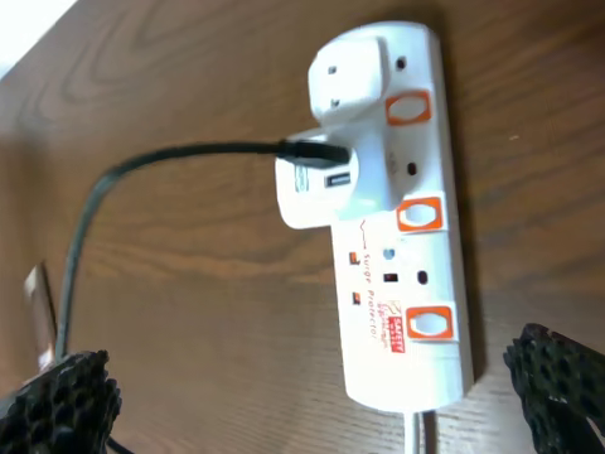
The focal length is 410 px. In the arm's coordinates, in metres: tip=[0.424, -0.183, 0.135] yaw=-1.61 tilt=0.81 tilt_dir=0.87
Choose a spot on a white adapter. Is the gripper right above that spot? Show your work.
White adapter: pixel (323, 189)
Where the gripper would land: (474, 303)
Gap right in the picture ≈ -0.054 m
Gap up in the picture ≈ 0.055 m
Picture right, in the arm's axes = (cos(yaw), sin(yaw)) = (cos(-1.61), sin(-1.61)) = (-0.039, -0.999)
Picture up, in the arm's axes = (-sin(yaw), cos(yaw)) = (0.999, -0.039)
Move = gap right * picture right + gap up * picture up = -0.054 * (-0.039, -0.999) + 0.055 * (0.999, -0.039) = (0.057, 0.052) m
New position = tip + move = (0.424, -0.183) + (0.057, 0.052) = (0.481, -0.131) m
Length of the move = sqrt(0.057^2 + 0.052^2) = 0.077 m
Lined up (within 0.02 m)? 0.077 >= 0.02, so no
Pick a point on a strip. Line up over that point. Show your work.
Strip: pixel (405, 366)
Where the gripper would land: (474, 303)
Gap right in the picture ≈ -0.028 m
Gap up in the picture ≈ -0.032 m
Picture right, in the arm's axes = (cos(yaw), sin(yaw)) = (cos(-1.61), sin(-1.61)) = (-0.039, -0.999)
Picture up, in the arm's axes = (-sin(yaw), cos(yaw)) = (0.999, -0.039)
Move = gap right * picture right + gap up * picture up = -0.028 * (-0.039, -0.999) + (-0.032) * (0.999, -0.039) = (-0.031, 0.029) m
New position = tip + move = (0.424, -0.183) + (-0.031, 0.029) = (0.393, -0.154) m
Length of the move = sqrt((-0.031)^2 + 0.029^2) = 0.042 m
Lined up to begin with (within 0.02 m)? 0.042 >= 0.02, so no
